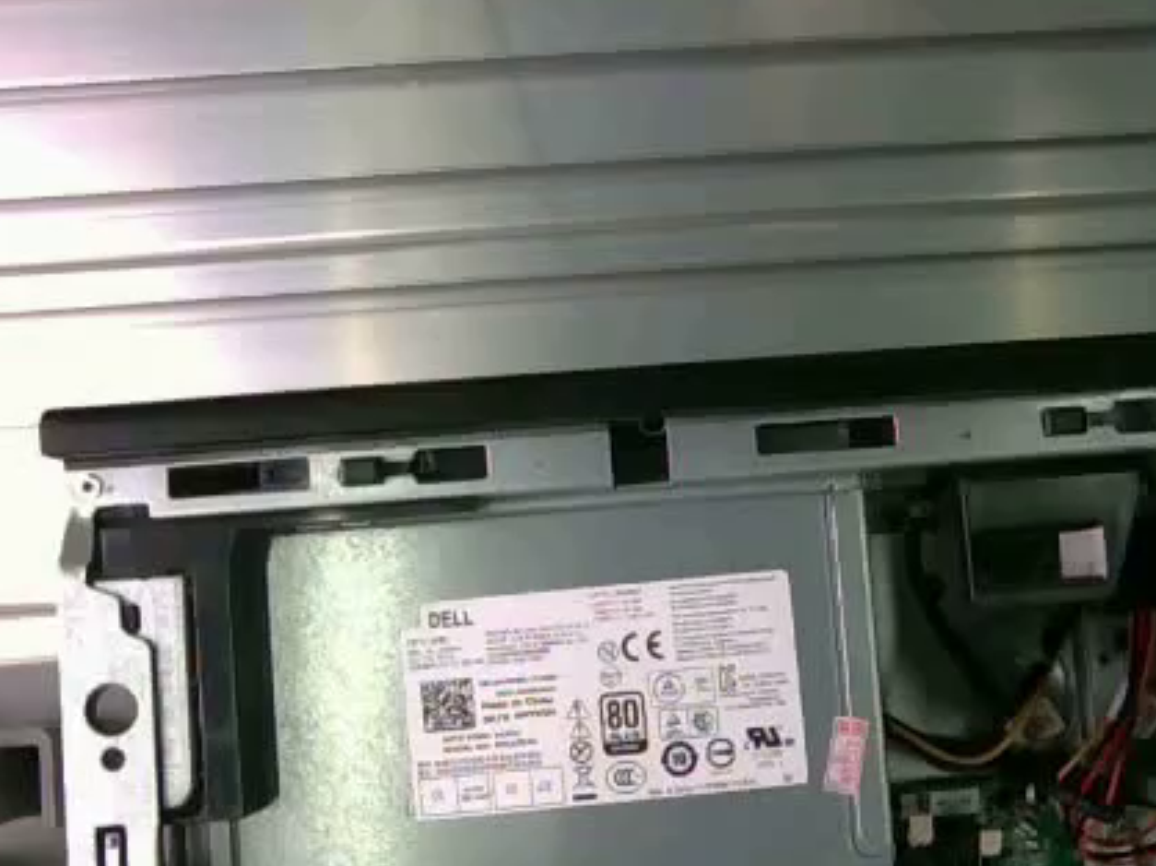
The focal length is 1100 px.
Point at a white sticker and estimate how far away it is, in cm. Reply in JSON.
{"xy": [595, 693], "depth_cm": 21.5}
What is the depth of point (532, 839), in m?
0.214
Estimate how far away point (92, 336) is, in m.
0.375
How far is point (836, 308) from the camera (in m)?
0.383
